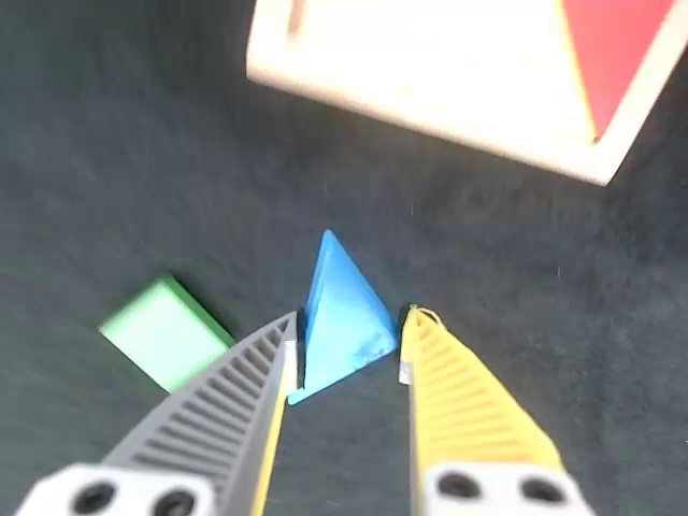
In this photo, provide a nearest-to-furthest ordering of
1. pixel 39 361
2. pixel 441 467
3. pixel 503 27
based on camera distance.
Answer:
pixel 441 467 → pixel 503 27 → pixel 39 361

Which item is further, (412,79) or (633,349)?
(633,349)

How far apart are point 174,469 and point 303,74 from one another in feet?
0.40

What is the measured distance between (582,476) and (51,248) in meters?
0.25

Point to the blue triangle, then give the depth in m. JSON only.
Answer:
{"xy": [338, 291], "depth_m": 0.122}

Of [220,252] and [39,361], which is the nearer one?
[220,252]

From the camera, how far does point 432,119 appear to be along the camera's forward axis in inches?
6.34

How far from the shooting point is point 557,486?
73 millimetres

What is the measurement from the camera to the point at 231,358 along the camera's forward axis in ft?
0.34

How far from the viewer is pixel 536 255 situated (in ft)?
0.59

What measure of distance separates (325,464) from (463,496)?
0.18m

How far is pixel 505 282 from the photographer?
18.7 centimetres

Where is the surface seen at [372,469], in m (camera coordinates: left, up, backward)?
(-0.019, -0.104, -0.236)

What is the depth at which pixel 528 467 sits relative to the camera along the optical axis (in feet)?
0.25

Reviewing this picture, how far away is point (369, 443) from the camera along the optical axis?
0.23 meters

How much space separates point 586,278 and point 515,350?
1.57 inches

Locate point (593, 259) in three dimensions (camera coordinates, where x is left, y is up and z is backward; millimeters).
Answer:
(-96, -3, -180)

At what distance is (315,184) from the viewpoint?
0.18m
